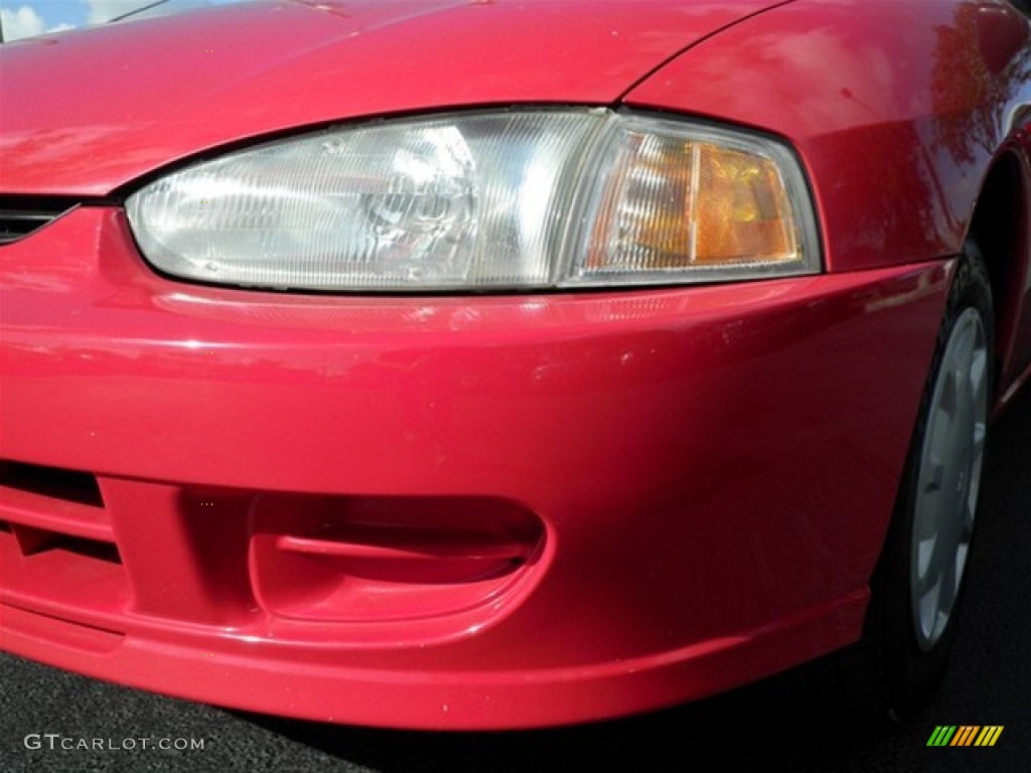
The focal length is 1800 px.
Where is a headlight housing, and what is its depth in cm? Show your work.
Location: (486, 207)
Edge pixels: (131, 217), (806, 197)
Apparent size = √((806 - 131)² + (217 - 197)²) = 675 px
Physical size ≈ 59.0 cm
Depth = focal length · physical size / apparent size = 1800 · 59.0 / 675 = 157.3 cm
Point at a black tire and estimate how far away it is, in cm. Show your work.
Location: (891, 609)
Edge pixels: (870, 717), (978, 251)
Apparent size = √((978 - 870)² + (717 - 251)²) = 478 px
Physical size ≈ 48.2 cm
Depth = focal length · physical size / apparent size = 1800 · 48.2 / 478 = 181.5 cm
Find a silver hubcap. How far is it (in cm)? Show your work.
Location: (949, 478)
Edge pixels: (925, 648), (972, 308)
Apparent size = √((972 - 925)² + (648 - 308)²) = 343 px
Physical size ≈ 36.4 cm
Depth = focal length · physical size / apparent size = 1800 · 36.4 / 343 = 191.0 cm
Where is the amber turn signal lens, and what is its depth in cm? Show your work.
Location: (697, 208)
Edge pixels: (592, 208), (811, 208)
Apparent size = 811 - 592 = 219 px
Physical size ≈ 19.0 cm
Depth = focal length · physical size / apparent size = 1800 · 19.0 / 219 = 156.2 cm
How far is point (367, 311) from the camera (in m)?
1.531
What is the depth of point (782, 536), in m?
1.589
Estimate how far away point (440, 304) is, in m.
1.536
